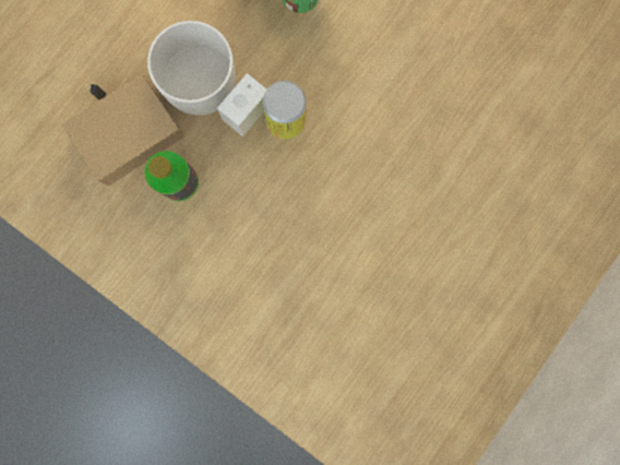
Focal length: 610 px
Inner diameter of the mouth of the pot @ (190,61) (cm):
12.4
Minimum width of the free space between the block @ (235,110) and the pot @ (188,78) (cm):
1.1
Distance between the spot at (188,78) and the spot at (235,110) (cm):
13.7
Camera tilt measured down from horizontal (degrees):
86
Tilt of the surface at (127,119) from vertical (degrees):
90
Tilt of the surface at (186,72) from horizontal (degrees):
0
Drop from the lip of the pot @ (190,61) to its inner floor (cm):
8.7
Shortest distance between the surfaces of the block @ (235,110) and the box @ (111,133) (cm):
6.9
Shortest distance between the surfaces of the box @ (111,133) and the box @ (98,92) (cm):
1.6
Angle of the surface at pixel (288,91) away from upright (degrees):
90
